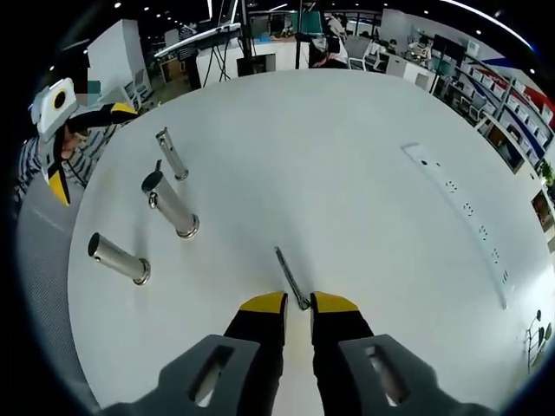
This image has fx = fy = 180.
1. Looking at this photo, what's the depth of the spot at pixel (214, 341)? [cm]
6cm
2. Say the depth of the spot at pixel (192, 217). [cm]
15cm
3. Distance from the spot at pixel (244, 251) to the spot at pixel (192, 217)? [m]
0.06m
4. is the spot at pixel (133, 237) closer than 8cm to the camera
Nope
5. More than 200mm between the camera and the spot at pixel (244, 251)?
Nope
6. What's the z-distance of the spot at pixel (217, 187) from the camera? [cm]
18cm
